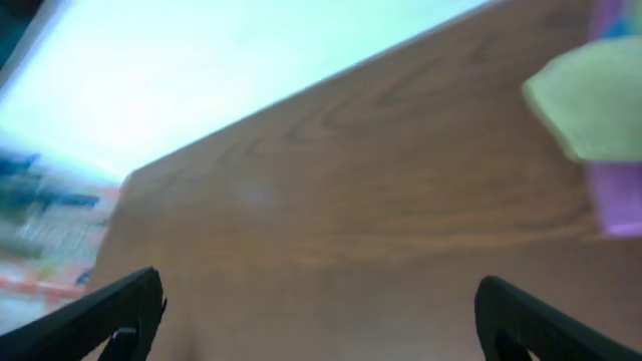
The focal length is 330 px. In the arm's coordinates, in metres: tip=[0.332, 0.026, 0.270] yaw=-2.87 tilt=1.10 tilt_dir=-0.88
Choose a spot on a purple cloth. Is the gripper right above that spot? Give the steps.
Purple cloth: at (617, 205)
Spot straight below the gripper: (514, 345)
Error right in the image ≈ 0.105 m
Error up in the image ≈ 0.101 m
Image right, in the arm's axes = (cos(yaw), sin(yaw)) = (cos(-2.87), sin(-2.87)) = (-0.963, -0.268)
Image up, in the arm's axes = (-sin(yaw), cos(yaw)) = (0.268, -0.963)
Move = error right × image right + error up × image up = 0.105 × (-0.963, -0.268) + 0.101 × (0.268, -0.963) = (-0.074, -0.125) m
New position = tip + move = (0.332, 0.026) + (-0.074, -0.125) = (0.258, -0.099) m
Length of the move = √((-0.074)² + (-0.125)²) = 0.145 m
Lined up (within 0.02 m)? 0.145 ≥ 0.02, so no
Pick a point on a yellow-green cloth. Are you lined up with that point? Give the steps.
Yellow-green cloth: at (592, 100)
Spot straight below the gripper: (514, 345)
Error right in the image ≈ 0.123 m
Error up in the image ≈ 0.208 m
Image right, in the arm's axes = (cos(yaw), sin(yaw)) = (cos(-2.87), sin(-2.87)) = (-0.963, -0.268)
Image up, in the arm's axes = (-sin(yaw), cos(yaw)) = (0.268, -0.963)
Move = error right × image right + error up × image up = 0.123 × (-0.963, -0.268) + 0.208 × (0.268, -0.963) = (-0.063, -0.233) m
New position = tip + move = (0.332, 0.026) + (-0.063, -0.233) = (0.269, -0.207) m
Length of the move = √((-0.063)² + (-0.233)²) = 0.241 m
Lined up (within 0.02 m)? 0.241 ≥ 0.02, so no
